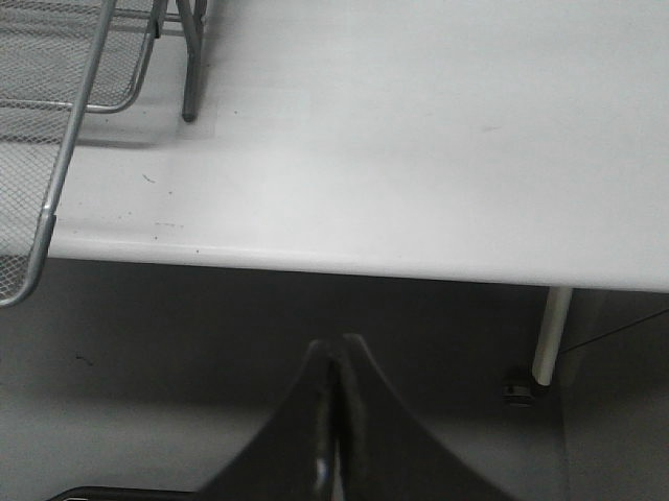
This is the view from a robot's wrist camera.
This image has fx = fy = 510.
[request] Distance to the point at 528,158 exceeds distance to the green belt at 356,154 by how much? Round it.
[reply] Green belt not visible.
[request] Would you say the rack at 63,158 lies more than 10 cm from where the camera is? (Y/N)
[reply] Y.
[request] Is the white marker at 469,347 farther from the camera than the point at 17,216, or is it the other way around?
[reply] No white marker in this image.
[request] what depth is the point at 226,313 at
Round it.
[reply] 105 cm.
